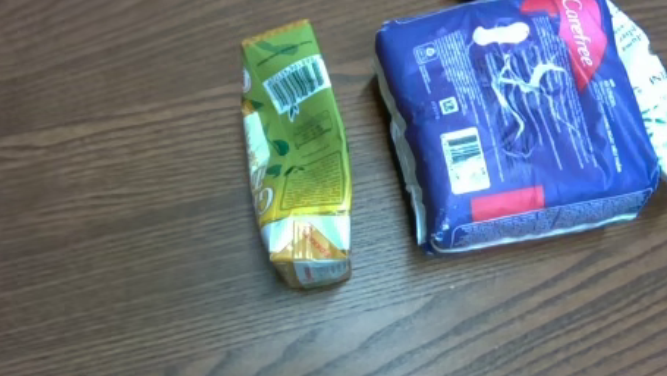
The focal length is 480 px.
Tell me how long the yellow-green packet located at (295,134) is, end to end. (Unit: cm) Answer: 13.5
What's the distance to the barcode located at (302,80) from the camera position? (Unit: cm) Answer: 24.4
